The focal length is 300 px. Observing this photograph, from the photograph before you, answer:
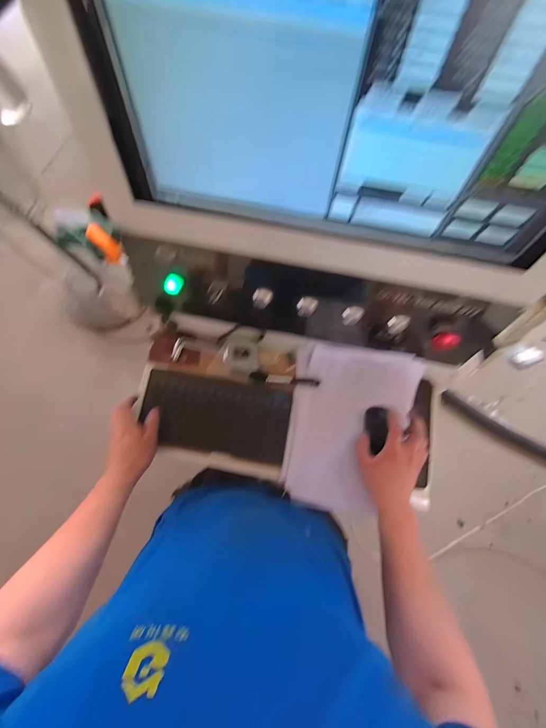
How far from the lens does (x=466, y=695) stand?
34.3 centimetres

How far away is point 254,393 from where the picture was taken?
0.581 m

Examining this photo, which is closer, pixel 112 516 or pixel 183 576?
pixel 183 576

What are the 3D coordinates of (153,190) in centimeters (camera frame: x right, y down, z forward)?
(-15.8, -23.0, 40.1)

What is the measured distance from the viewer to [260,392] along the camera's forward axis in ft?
1.912

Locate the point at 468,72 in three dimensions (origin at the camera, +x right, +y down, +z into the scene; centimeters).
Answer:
(16.1, -24.0, 25.0)

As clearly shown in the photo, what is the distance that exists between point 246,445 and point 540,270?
0.511m

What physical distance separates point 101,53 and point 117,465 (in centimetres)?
51.6

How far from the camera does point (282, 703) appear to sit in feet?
1.082

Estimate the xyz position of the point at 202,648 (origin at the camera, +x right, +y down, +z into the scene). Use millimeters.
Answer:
(-80, 324, 346)

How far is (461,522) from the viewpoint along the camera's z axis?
1.409m

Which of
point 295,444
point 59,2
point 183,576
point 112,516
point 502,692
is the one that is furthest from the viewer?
point 502,692

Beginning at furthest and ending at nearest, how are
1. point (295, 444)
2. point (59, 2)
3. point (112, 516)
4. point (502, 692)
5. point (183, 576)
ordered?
point (502, 692), point (295, 444), point (112, 516), point (183, 576), point (59, 2)

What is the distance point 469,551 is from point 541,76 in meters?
1.817

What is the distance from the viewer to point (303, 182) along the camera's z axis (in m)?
0.357

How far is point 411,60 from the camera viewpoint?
9.86 inches

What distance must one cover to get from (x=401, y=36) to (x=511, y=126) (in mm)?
126

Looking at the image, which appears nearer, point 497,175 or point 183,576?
point 497,175

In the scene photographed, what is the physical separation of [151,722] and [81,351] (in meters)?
1.684

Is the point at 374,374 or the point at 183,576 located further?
the point at 374,374

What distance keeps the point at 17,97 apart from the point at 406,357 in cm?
119.1

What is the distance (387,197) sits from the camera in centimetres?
35.2

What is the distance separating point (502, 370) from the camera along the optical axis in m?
1.426
